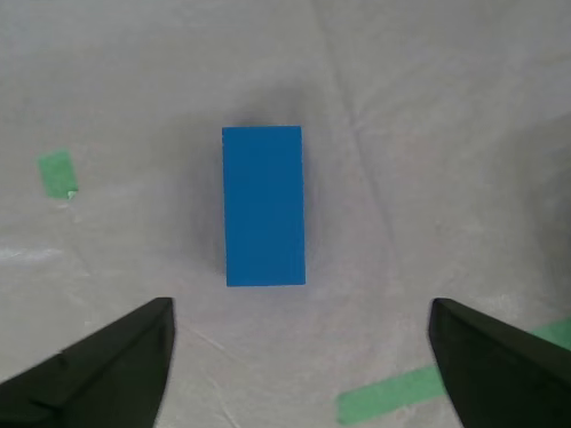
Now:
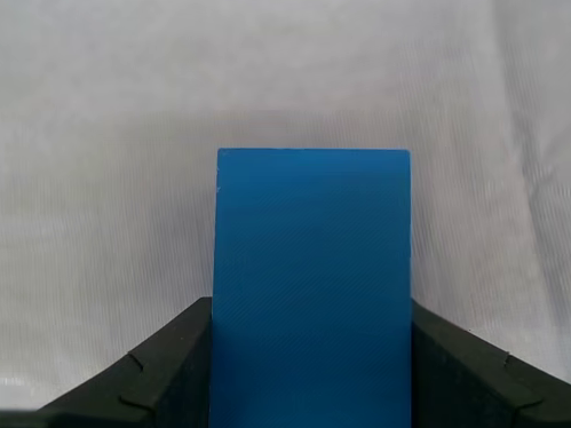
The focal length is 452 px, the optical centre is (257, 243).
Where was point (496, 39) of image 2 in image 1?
[329, 61]
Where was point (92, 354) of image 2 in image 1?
[156, 251]
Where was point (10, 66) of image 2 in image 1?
[78, 110]
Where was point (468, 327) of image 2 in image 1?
[334, 205]
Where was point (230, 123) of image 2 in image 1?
[204, 123]
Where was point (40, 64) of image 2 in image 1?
[95, 106]
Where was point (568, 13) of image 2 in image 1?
[361, 43]
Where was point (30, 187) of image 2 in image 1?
[104, 173]
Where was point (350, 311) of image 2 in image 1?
[273, 199]
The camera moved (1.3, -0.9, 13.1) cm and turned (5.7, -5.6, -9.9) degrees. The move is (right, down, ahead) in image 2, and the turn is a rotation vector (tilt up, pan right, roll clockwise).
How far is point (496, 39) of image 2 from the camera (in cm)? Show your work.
Same point in image 1: (329, 61)
Lens distortion: small
Without the rotation = (329, 61) rotated by (-5.7, 5.6, 9.9) degrees = (398, 126)
Parallax in x = 398 - 496 = -98 px
Pixels from centre = 398 - 257 = 141 px
Depth = (focal length * move right - pixels from centre * move ahead) / parallax = (452 * 1.3 - 141 * 13.1) / (-98) = (587.6 - 1847.1) / (-98) = -1259.5 / (-98) = 12.9 cm
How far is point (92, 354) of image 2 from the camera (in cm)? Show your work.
Same point in image 1: (156, 251)
Lens distortion: small
Without the rotation = (156, 251) rotated by (-5.7, 5.6, 9.9) degrees = (197, 282)
Parallax in x = 197 - 92 = 105 px
Pixels from centre = 197 - 257 = -60 px
Depth = (focal length * move right - pixels from centre * move ahead) / parallax = (452 * 1.3 - (-60) * 13.1) / 105 = (587.6 - (-786)) / 105 = 1373.6 / 105 = 13.1 cm
